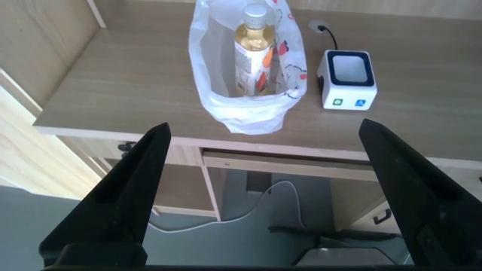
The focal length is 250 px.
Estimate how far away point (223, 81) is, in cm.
49.8
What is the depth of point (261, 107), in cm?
39.0
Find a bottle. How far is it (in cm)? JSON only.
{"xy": [254, 33], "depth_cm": 39.5}
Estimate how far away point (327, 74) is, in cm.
47.0
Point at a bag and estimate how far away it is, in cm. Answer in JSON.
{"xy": [251, 115], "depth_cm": 40.4}
